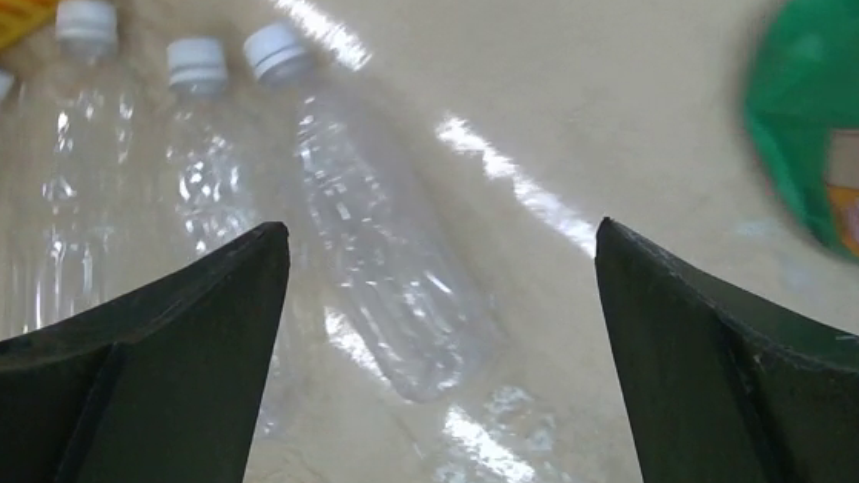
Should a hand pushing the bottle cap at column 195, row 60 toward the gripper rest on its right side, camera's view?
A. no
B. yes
A
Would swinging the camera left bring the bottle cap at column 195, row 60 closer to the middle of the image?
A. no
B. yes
B
